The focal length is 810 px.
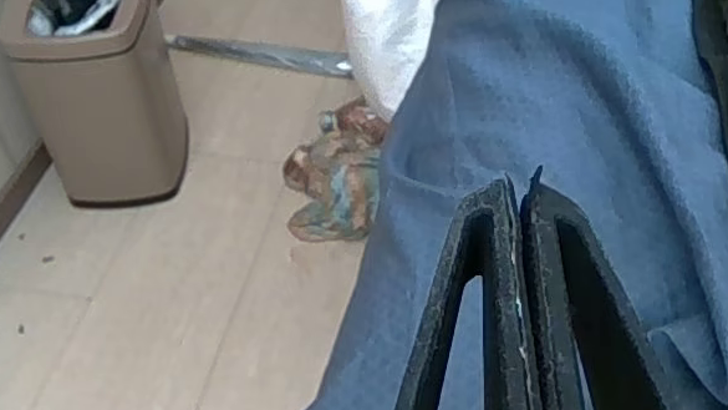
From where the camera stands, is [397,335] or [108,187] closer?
[397,335]

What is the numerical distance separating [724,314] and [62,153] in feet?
3.340

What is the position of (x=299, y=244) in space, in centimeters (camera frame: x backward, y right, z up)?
(-115.6, -9.0, -5.8)

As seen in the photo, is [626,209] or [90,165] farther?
[90,165]

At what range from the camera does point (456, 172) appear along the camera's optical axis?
445mm

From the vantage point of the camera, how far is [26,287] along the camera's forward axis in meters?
1.141

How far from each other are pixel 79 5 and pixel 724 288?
1043 millimetres

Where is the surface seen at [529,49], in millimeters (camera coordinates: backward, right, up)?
(-498, 102, 96)

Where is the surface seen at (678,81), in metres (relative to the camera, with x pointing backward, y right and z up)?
(-0.446, 0.178, 0.070)

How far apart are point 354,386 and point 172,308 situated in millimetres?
764

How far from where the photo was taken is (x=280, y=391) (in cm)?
100.3

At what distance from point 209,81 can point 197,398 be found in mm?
619

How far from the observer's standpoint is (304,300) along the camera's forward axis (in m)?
1.092

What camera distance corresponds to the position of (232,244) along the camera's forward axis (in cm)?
116.9

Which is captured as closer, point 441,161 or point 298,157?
point 441,161

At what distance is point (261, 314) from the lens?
3.554 feet

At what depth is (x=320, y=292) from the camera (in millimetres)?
1099

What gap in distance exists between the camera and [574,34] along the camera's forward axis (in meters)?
0.489

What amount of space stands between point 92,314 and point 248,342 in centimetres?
21.7

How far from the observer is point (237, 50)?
1.460 metres

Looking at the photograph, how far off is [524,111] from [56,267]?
88.5 centimetres
